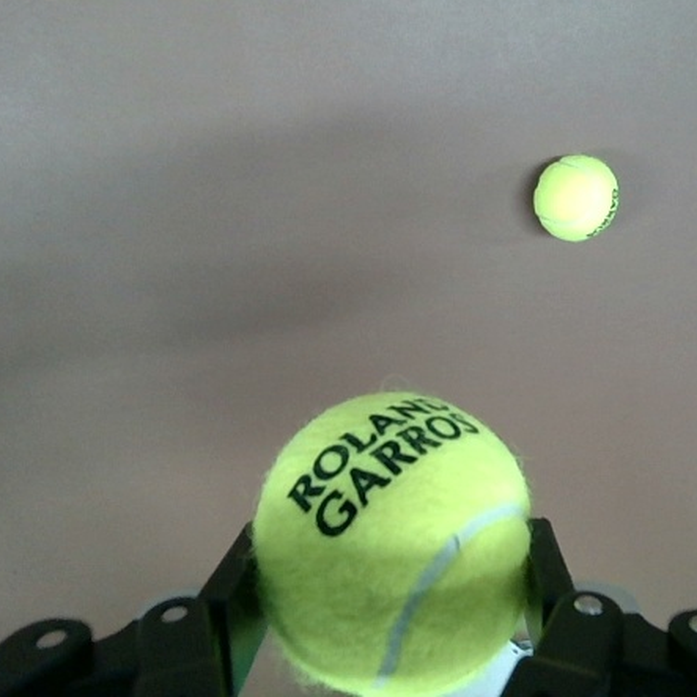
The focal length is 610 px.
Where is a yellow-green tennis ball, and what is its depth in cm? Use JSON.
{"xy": [390, 524], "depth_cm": 12.1}
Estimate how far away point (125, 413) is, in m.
0.594
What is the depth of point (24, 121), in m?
0.486
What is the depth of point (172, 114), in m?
0.487
